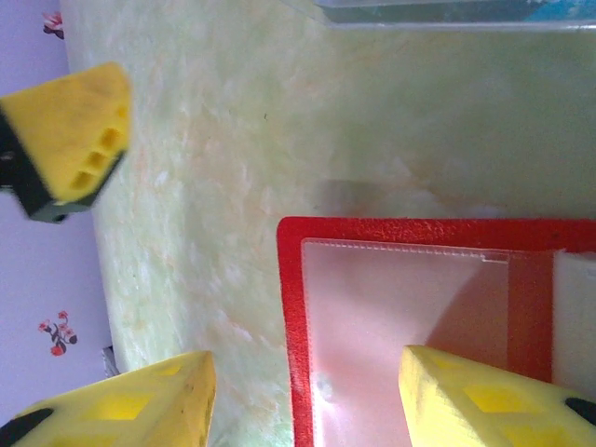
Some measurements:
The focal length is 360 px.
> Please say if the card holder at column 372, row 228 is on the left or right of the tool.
right
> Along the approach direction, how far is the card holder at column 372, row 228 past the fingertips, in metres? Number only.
0.015
